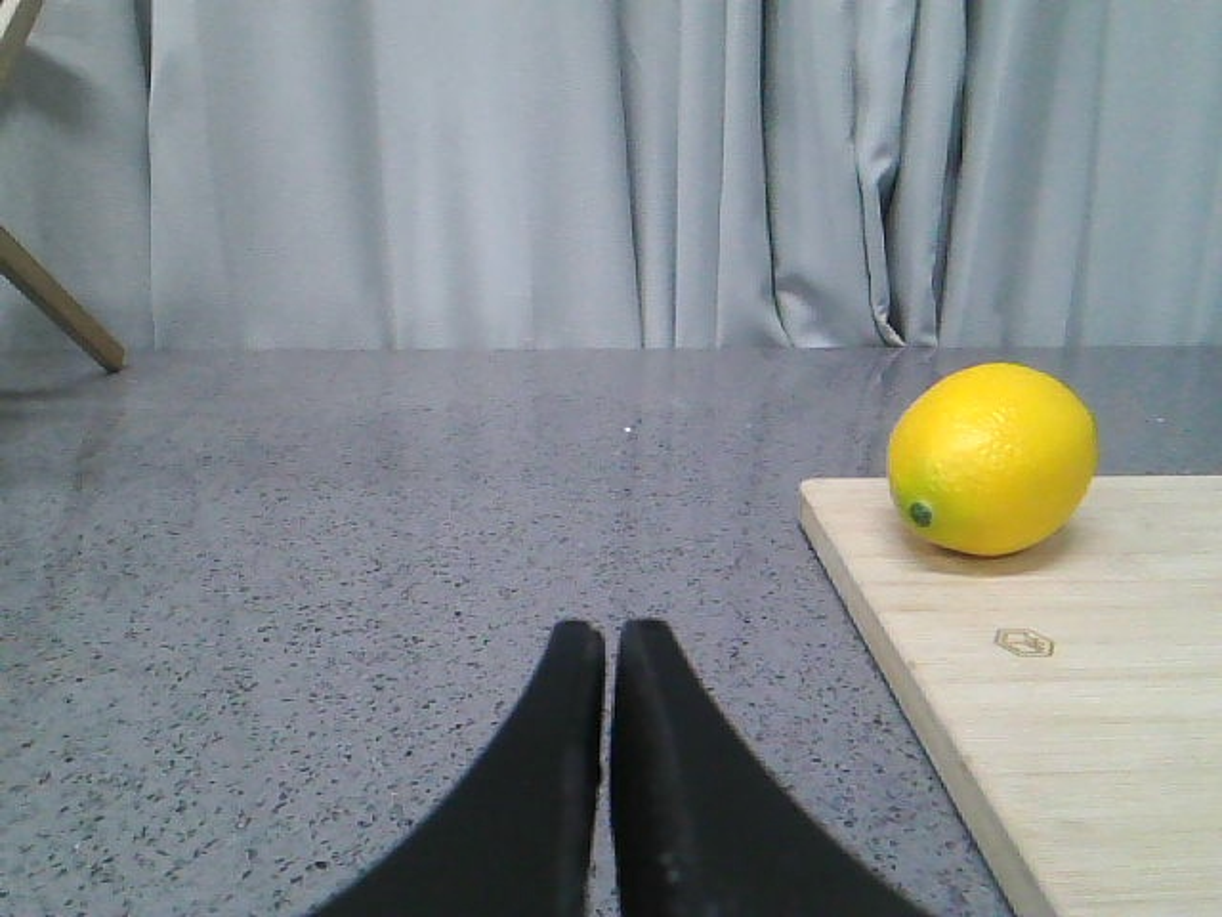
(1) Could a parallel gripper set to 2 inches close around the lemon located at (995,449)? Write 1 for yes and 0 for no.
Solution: 0
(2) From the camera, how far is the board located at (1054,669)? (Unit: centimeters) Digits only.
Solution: 28.1
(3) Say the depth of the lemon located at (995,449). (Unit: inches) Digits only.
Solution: 12.7
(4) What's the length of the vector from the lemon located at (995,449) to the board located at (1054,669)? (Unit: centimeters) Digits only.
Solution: 7.6
